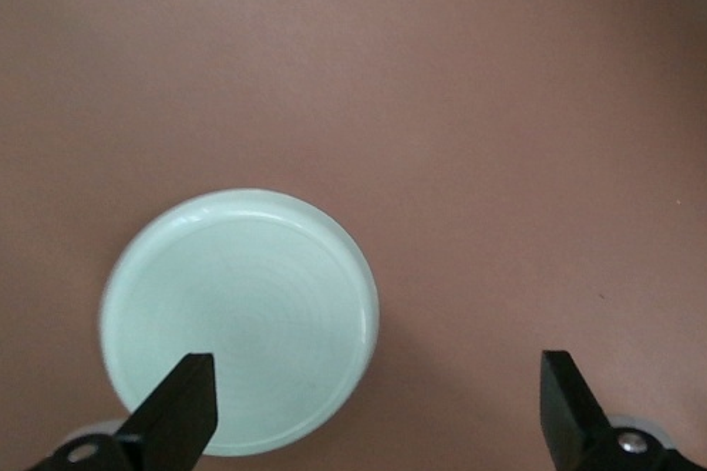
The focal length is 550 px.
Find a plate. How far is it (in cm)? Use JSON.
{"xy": [248, 276], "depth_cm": 37.1}
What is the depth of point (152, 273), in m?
0.36
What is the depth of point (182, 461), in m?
0.13
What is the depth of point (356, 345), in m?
0.39
